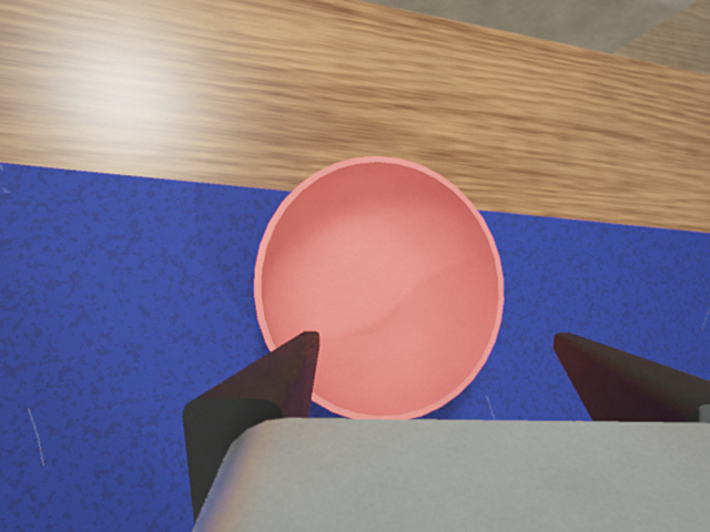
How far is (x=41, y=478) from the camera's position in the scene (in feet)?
0.791

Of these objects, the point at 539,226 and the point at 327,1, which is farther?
the point at 539,226

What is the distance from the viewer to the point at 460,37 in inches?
13.35

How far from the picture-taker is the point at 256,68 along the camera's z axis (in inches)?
11.56

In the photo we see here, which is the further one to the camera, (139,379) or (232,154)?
(232,154)

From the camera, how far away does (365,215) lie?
294 millimetres

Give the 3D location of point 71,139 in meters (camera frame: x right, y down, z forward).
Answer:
(-0.145, -0.065, 0.260)

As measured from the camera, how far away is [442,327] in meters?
0.294

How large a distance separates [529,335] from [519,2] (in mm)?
719

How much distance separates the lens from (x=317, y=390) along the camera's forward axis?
248mm

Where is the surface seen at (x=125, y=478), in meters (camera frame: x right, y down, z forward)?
(-0.114, 0.105, 0.252)

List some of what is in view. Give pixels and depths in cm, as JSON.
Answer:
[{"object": "bowl", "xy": [382, 286], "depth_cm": 29.9}]

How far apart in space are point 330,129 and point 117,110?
11.6cm

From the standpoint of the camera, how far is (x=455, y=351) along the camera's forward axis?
11.09 inches

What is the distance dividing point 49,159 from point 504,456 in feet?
0.863

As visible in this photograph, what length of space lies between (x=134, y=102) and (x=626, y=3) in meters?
0.876

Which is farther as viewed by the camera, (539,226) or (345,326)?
(539,226)

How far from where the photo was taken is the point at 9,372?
24.1 centimetres
